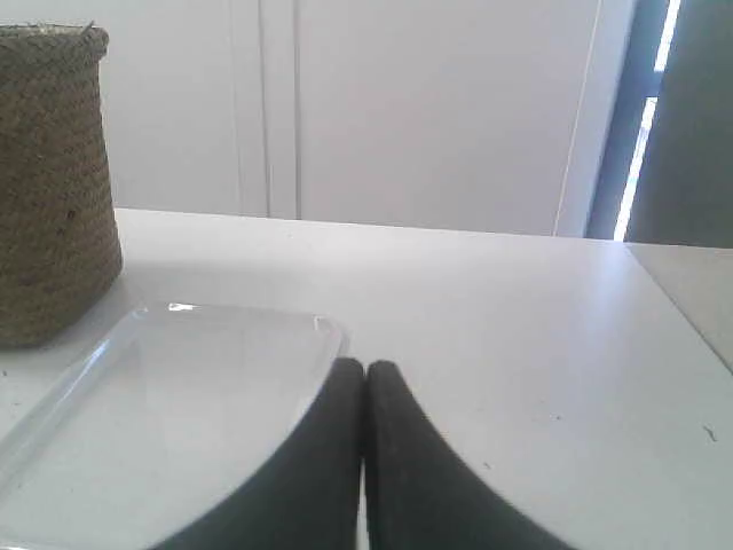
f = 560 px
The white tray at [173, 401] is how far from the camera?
Depth: 16.4 in.
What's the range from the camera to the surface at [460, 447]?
15.2 in or so.
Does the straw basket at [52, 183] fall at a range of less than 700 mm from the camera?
yep
